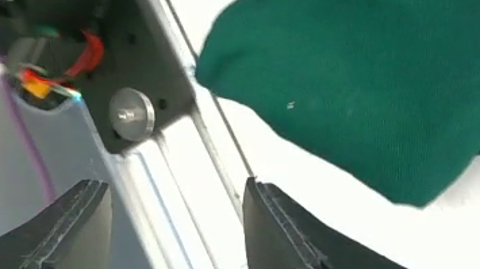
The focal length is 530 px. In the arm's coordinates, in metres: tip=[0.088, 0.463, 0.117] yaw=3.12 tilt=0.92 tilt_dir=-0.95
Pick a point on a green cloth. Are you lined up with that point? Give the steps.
Green cloth: pixel (427, 31)
Where the gripper would land if lowered straight down: (326, 126)
Gap right in the image ≈ 0.044 m
Gap up in the image ≈ 0.043 m
Image right, in the arm's axes = (cos(yaw), sin(yaw)) = (cos(3.12), sin(3.12)) = (-1.000, 0.022)
Image up, in the arm's axes = (-sin(yaw), cos(yaw)) = (-0.022, -1.000)
Move = gap right * image right + gap up * image up = 0.044 * (-1.000, 0.022) + 0.043 * (-0.022, -1.000) = (-0.045, -0.042) m
Goal = tip + move = (0.088, 0.463) + (-0.045, -0.042) = (0.043, 0.421) m
Distance to move = sqrt((-0.045)^2 + (-0.042)^2) = 0.062 m
Lined up (within 0.02 m)? 0.062 >= 0.02, so no
